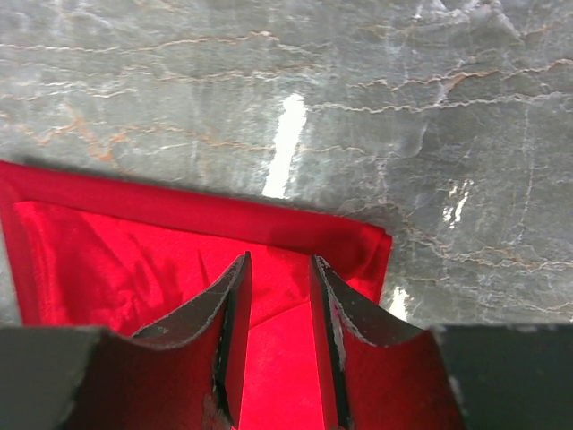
Would the hand remain short of the flat cloth at [134, 260] following a 0.06 m forward move along its axis?
[a] Yes
[b] No
Answer: b
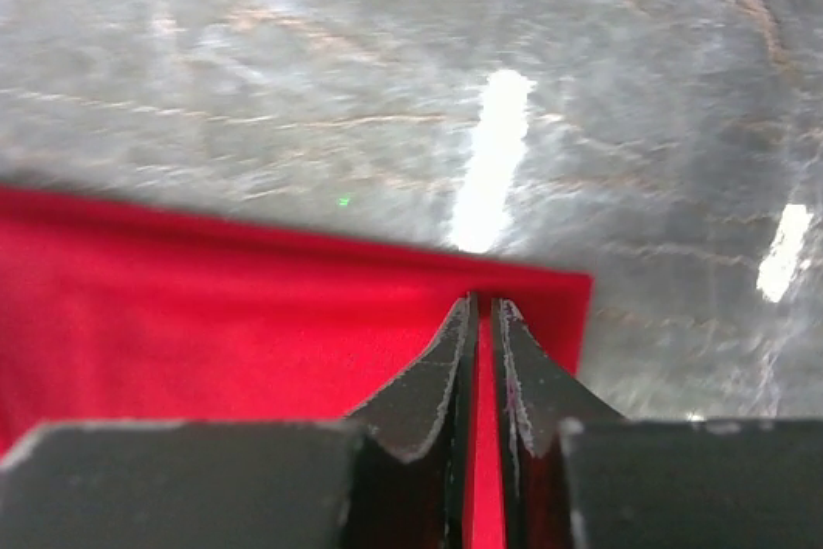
Would the hand remain short of the napkin at [233, 323] following a 0.009 m forward move along its axis?
[a] No
[b] Yes
Answer: b
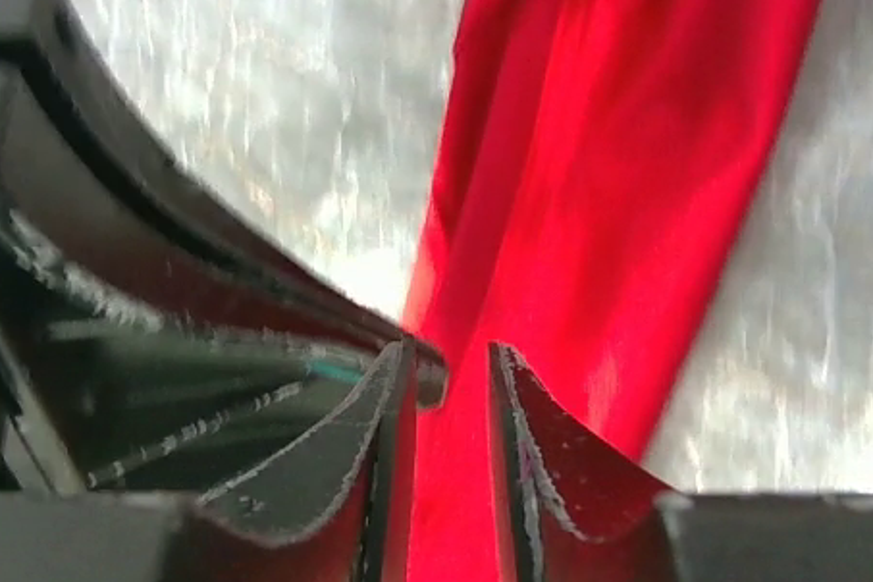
Would the hand remain short of the napkin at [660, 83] following a 0.03 m forward move along its axis?
[a] Yes
[b] No
Answer: a
